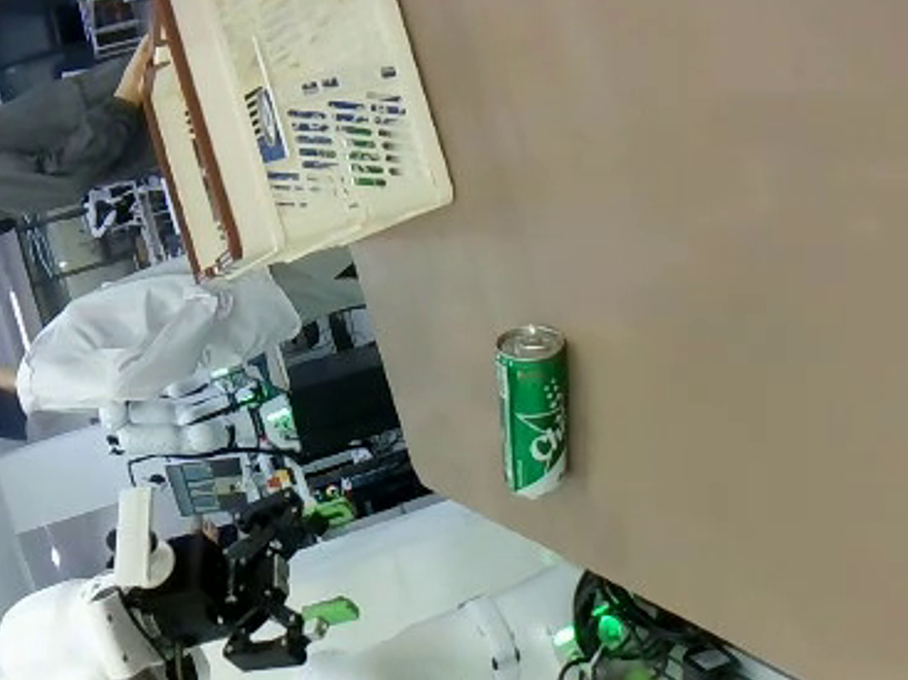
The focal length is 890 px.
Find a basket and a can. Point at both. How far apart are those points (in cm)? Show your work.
Basket: at (285, 102), depth ≈ 70.7 cm
Can: at (533, 362), depth ≈ 64.6 cm
Gap across the image ≈ 29.9 cm
Depth gap = 70.7 - 64.6 = 6.1 cm
Straight-line distance = √(gap across the image² + depth gap²) = √(29.9² + 6.1²) = 30.5 cm
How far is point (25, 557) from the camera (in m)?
5.227
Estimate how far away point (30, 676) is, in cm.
72.9
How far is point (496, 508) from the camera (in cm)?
93.4
